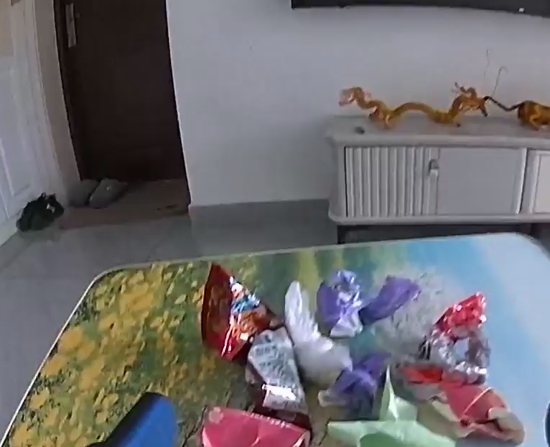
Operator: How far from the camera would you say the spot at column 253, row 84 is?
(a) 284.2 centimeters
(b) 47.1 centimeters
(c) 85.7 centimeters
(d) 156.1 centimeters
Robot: d
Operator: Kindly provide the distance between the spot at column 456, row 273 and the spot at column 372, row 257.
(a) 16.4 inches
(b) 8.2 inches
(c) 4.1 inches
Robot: c
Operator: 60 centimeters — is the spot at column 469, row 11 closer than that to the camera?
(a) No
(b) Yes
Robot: a
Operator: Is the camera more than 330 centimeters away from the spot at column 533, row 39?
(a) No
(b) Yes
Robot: a
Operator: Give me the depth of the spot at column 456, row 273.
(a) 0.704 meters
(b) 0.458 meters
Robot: b
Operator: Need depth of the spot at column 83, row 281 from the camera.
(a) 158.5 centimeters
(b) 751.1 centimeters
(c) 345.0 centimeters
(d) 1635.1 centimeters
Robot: a
